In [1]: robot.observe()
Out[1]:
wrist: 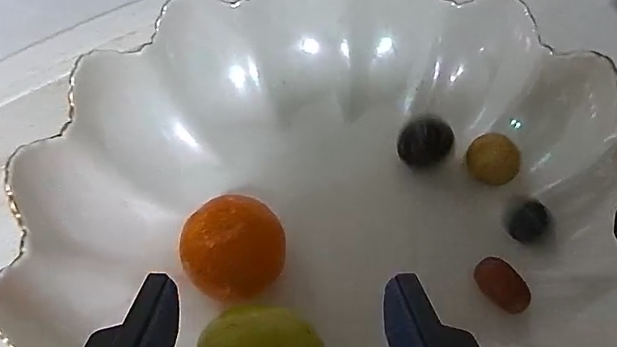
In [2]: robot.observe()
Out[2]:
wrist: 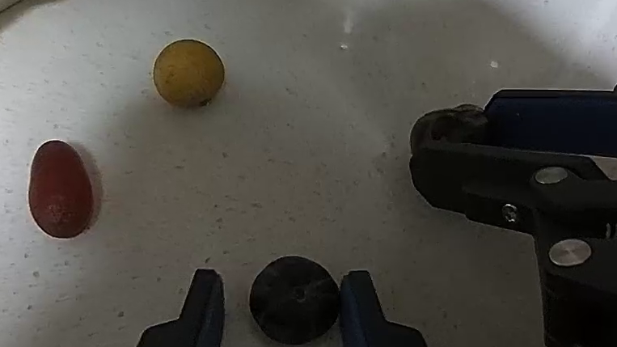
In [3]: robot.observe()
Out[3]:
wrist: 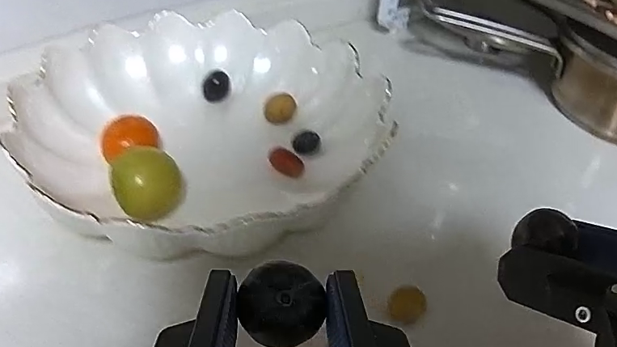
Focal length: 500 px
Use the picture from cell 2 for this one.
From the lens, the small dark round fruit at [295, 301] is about 117 mm away.
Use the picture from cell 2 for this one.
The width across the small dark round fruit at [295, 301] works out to 23 mm.
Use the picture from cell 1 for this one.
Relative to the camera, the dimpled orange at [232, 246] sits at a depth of 195 mm.
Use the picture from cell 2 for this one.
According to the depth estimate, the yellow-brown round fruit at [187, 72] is 157 mm from the camera.
